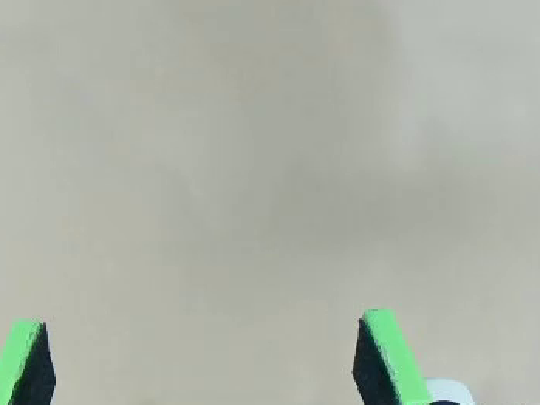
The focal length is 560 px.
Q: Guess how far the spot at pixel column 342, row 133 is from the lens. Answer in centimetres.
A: 37.0 centimetres
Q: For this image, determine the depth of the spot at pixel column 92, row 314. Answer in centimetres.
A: 28.7 centimetres
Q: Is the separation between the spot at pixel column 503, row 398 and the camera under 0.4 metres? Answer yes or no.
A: yes
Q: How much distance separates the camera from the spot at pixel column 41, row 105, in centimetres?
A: 35.8 centimetres
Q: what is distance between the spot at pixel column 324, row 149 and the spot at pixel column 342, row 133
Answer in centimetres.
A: 2.0 centimetres
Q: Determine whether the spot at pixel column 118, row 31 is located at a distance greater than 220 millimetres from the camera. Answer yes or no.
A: yes
